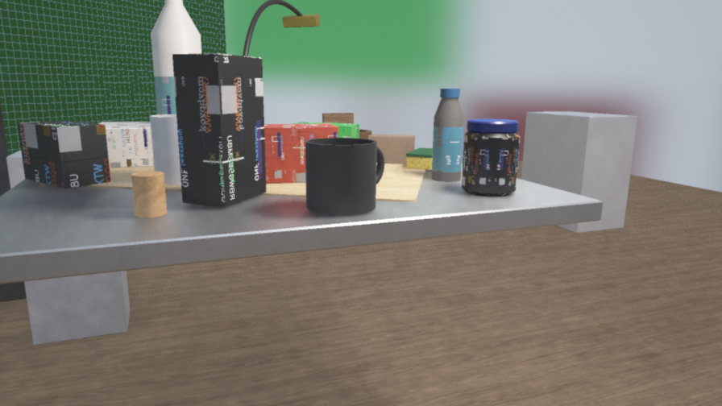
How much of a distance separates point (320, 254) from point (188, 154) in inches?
89.30

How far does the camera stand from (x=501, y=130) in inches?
26.47

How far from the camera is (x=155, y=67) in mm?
950

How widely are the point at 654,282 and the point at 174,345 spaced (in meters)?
2.200

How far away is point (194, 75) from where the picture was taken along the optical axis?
0.587 m

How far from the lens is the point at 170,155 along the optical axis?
0.730m

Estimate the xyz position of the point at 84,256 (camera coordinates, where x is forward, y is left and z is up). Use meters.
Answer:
(0.468, 0.252, -0.049)

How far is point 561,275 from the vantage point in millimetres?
2574

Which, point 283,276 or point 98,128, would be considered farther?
point 283,276

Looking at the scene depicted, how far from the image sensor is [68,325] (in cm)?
186.6

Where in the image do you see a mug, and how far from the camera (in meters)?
[342,175], 0.571 meters

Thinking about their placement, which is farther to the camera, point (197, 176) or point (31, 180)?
point (31, 180)

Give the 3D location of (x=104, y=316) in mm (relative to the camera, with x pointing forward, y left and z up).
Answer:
(1903, 949, -422)

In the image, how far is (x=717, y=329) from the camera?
2021mm

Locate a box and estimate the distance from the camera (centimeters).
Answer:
(129,143), 88.6 centimeters

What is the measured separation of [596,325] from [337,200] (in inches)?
71.72

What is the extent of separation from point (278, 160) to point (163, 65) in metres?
0.357

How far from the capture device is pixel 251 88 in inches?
25.15

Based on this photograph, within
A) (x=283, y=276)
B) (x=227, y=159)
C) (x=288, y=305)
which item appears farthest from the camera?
(x=283, y=276)
